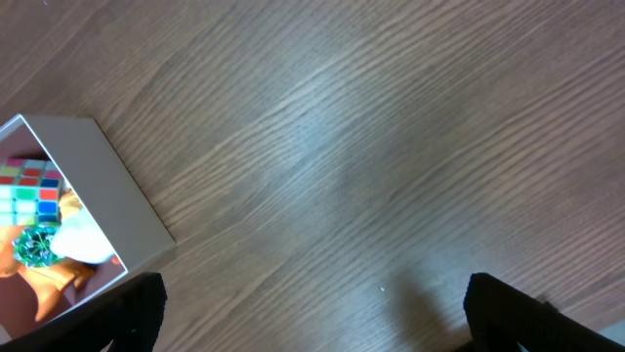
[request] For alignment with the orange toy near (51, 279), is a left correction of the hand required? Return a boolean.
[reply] True
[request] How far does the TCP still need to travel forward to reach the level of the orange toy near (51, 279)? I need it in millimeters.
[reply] 211 mm
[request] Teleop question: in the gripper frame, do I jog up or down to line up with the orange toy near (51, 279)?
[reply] Down
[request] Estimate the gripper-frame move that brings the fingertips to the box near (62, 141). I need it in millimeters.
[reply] Left 265 mm, then down 35 mm, then forward 244 mm
